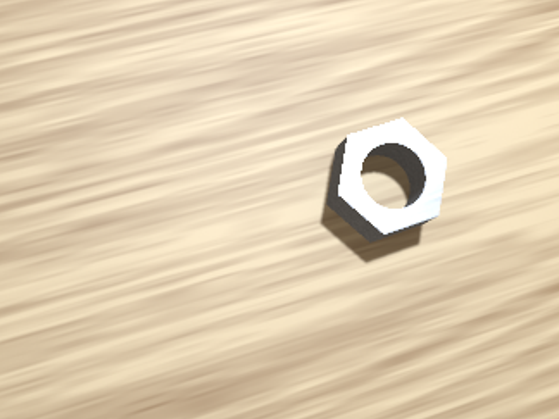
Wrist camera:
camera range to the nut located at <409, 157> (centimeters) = 31.8
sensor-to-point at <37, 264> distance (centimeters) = 30.4
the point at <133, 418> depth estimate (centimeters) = 30.1
